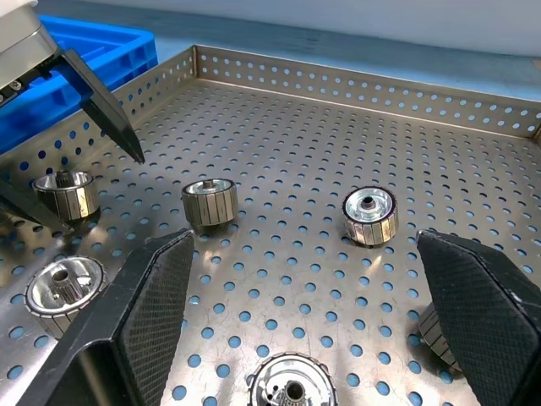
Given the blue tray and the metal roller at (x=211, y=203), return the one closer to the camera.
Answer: That would be the metal roller.
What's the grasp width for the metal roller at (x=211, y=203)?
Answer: Probably around 1.4 inches.
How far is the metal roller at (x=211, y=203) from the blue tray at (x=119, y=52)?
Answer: Roughly 8.1 inches.
